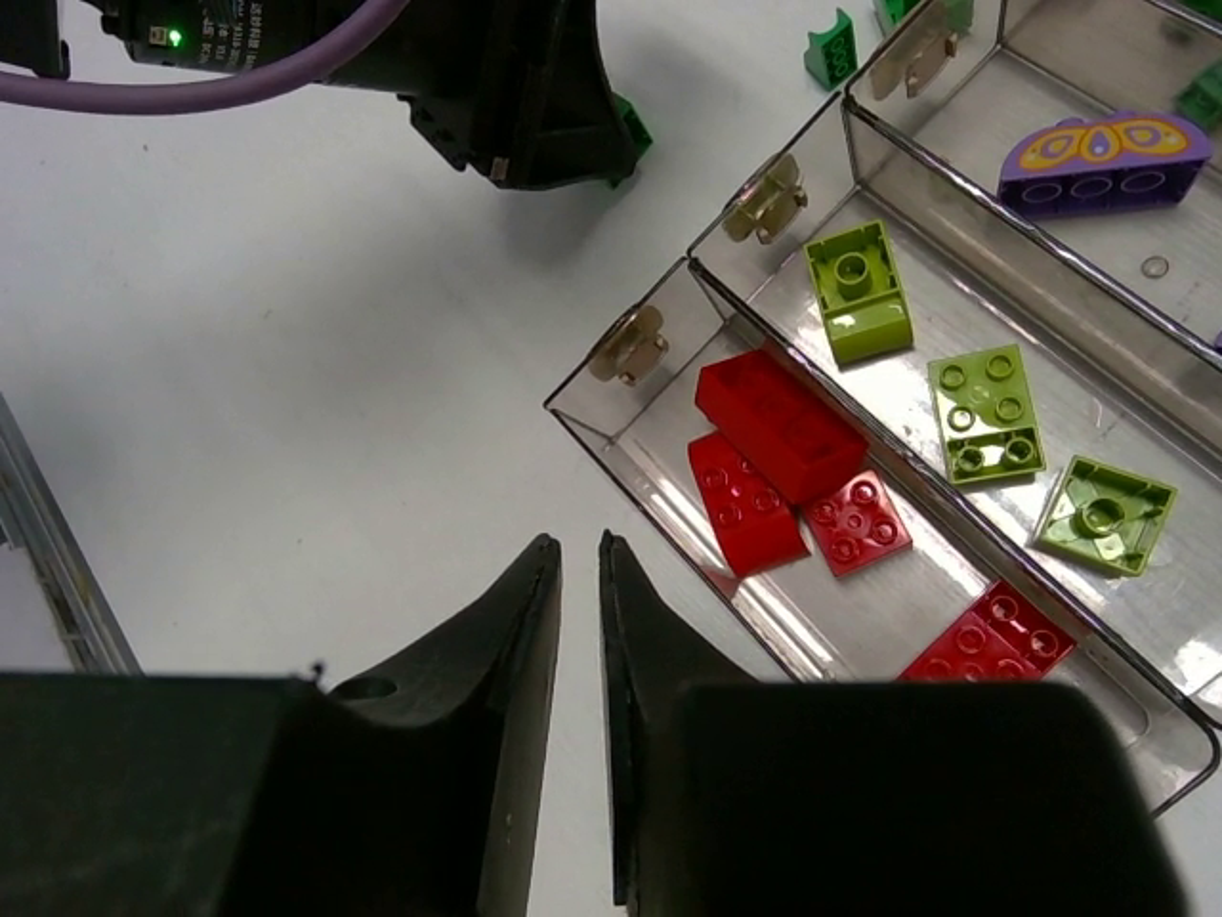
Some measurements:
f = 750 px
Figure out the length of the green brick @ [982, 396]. 4.7 cm
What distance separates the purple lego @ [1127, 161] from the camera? 25.6 cm
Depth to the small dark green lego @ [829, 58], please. 32.3 cm
